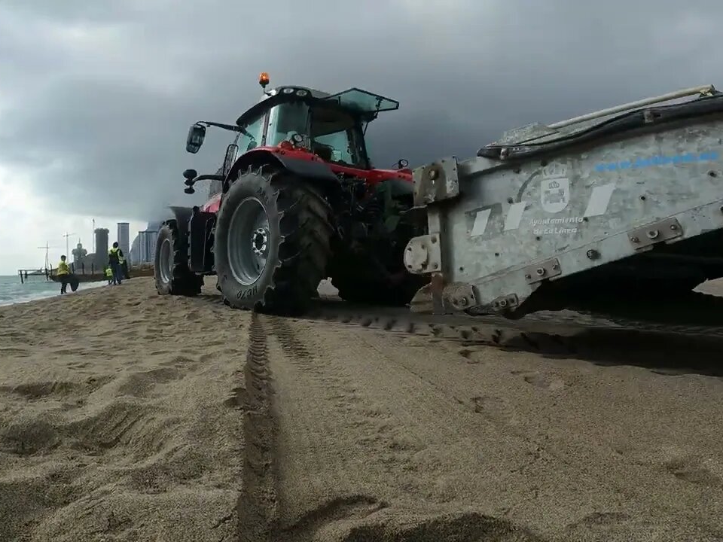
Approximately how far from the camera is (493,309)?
308 centimetres

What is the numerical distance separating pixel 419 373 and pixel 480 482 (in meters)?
1.17

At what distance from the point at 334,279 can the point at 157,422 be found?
181 inches

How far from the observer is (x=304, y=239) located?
172 inches

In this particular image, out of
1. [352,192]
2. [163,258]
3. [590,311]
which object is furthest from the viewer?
[163,258]

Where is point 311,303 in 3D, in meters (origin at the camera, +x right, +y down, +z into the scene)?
(-0.51, 0.33, 5.59)

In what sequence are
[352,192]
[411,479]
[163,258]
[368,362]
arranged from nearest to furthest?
[411,479] → [368,362] → [352,192] → [163,258]

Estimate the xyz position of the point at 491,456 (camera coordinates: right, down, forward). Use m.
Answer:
(0.36, 0.52, 1.57)

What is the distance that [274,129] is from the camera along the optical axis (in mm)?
5670

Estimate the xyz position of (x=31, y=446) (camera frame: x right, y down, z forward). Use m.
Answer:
(-0.99, 0.52, 1.62)

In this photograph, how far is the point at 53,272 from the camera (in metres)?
43.7

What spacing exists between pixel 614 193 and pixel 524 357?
36.2 inches

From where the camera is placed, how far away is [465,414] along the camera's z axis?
1.95 metres

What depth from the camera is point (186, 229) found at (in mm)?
7366

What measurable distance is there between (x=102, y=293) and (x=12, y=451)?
8411 millimetres

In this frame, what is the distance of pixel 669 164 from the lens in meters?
2.51

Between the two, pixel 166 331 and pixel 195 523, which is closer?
pixel 195 523

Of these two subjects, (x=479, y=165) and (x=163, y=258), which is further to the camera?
(x=163, y=258)

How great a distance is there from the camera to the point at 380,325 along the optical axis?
4233 mm

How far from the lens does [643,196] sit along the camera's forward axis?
101 inches

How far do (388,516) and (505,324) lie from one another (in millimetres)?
3180

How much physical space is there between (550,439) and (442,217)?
6.08 ft

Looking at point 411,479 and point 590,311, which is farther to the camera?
point 590,311
